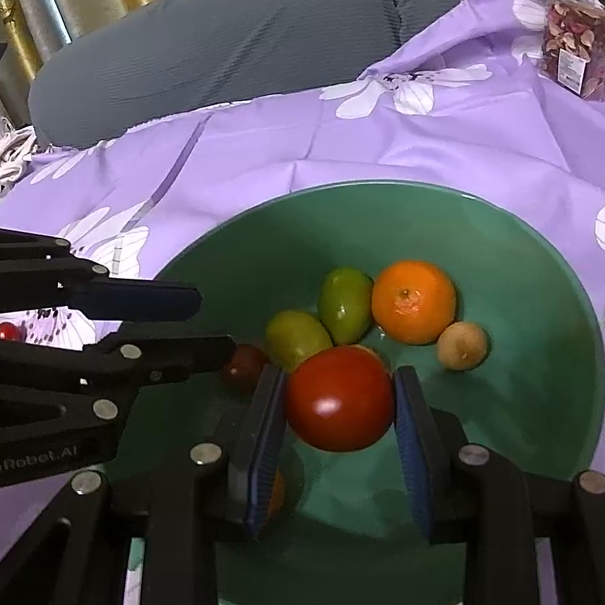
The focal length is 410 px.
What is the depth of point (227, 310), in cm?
22.5
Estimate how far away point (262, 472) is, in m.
0.078
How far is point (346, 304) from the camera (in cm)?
22.3
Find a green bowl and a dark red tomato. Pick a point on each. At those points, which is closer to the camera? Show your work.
Green bowl: pixel (343, 560), depth ~ 14.2 cm
Dark red tomato: pixel (339, 393), depth ~ 10.3 cm
Compare the depths: 10.3 < 14.2
Answer: dark red tomato
